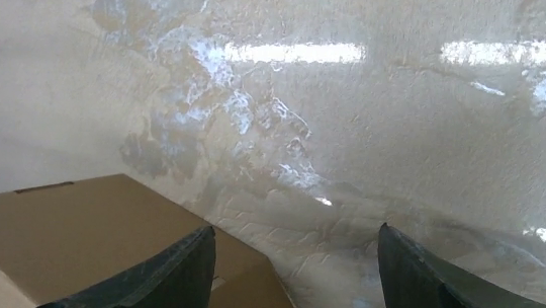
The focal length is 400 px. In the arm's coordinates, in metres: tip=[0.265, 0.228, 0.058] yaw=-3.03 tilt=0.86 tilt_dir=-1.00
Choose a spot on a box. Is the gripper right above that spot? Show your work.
Box: at (41, 243)
Going straight down, the gripper lands at: (339, 213)
Gap right in the image ≈ -0.096 m
Gap up in the image ≈ -0.007 m
Image right, in the arm's axes = (cos(yaw), sin(yaw)) = (cos(-3.03), sin(-3.03)) = (-0.994, -0.111)
Image up, in the arm's axes = (-sin(yaw), cos(yaw)) = (0.111, -0.994)
Move = gap right × image right + gap up × image up = -0.096 × (-0.994, -0.111) + (-0.007) × (0.111, -0.994) = (0.095, 0.018) m
New position = tip + move = (0.265, 0.228) + (0.095, 0.018) = (0.360, 0.246) m
Distance to move = √(0.095² + 0.018²) = 0.097 m
Lined up (within 0.02 m)? 0.097 ≥ 0.02, so no
